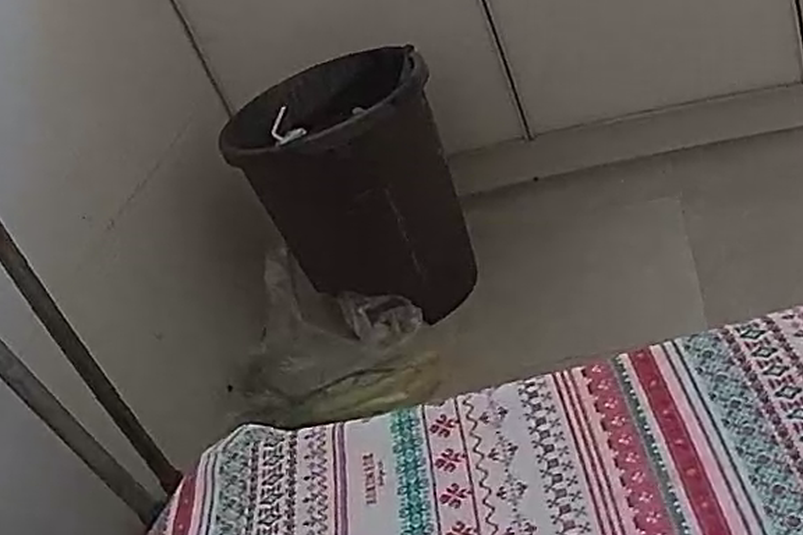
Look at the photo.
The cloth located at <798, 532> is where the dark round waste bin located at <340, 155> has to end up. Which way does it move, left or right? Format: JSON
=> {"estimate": "right"}
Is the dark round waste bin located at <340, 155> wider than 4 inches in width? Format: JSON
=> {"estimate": true}
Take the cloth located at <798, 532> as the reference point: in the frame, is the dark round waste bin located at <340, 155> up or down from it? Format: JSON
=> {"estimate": "up"}
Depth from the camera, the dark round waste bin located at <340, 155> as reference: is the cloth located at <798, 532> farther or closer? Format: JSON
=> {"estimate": "closer"}
